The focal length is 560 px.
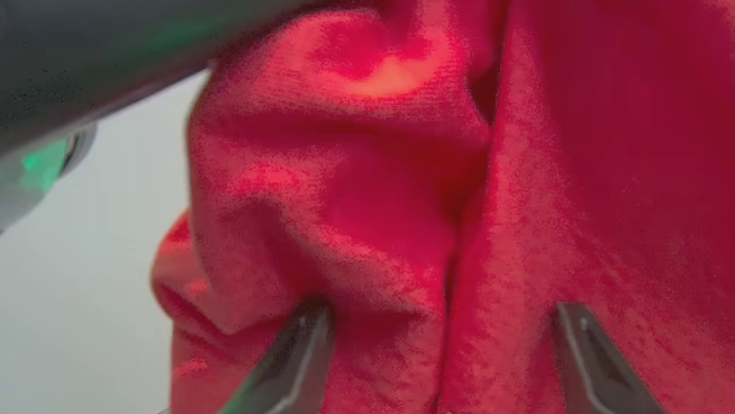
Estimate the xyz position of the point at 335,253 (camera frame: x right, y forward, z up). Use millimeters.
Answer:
(-5, 100, -8)

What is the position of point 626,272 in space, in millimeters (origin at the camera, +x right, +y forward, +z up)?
(55, 110, -14)

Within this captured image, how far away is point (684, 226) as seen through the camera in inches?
4.11

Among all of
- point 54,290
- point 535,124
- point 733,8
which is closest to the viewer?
point 733,8

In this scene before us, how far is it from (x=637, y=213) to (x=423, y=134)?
0.155ft

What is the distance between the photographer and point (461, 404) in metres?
0.105

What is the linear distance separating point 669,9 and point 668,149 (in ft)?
0.083

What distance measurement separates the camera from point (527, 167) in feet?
0.354

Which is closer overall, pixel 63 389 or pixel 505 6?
pixel 505 6

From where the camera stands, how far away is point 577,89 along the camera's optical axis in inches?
4.23

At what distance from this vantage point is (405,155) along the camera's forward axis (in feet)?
0.342

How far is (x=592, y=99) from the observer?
0.351ft

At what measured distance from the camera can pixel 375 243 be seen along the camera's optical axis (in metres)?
0.102

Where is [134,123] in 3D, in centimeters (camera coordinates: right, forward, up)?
(-21.0, 53.5, 7.5)

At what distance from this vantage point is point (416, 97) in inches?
3.88

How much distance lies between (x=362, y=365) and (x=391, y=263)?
2.3 cm

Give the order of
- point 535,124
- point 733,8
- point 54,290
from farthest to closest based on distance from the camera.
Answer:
point 54,290, point 535,124, point 733,8

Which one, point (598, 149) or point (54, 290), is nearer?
point (598, 149)

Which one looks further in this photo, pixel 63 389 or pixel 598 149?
pixel 63 389

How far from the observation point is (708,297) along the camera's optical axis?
10.5 cm

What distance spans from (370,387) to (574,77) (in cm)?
7.3

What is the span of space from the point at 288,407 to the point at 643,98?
0.280 feet

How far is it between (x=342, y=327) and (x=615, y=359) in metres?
0.052
